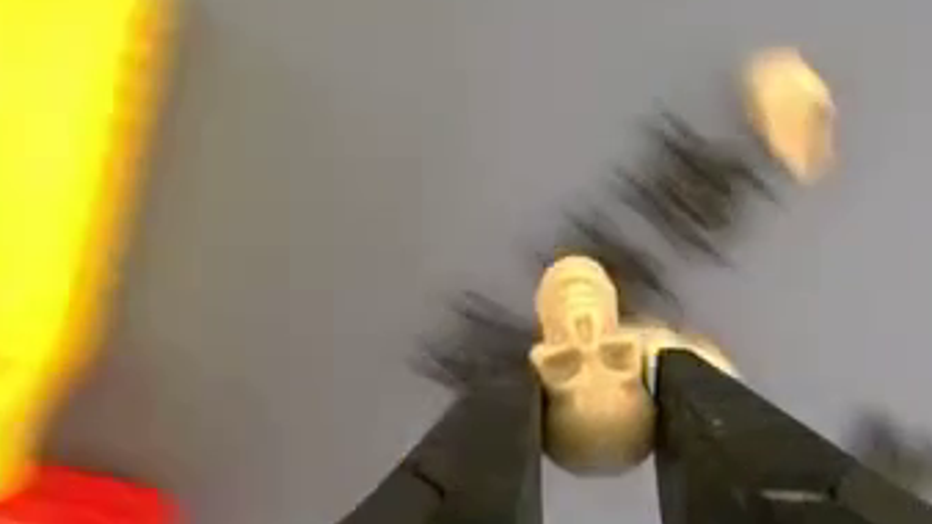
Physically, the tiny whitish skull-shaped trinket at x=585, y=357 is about 2.6 cm in length.
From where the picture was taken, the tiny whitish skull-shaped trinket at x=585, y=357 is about 10.0 cm away.
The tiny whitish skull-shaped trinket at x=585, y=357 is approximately 1.2 cm in width.
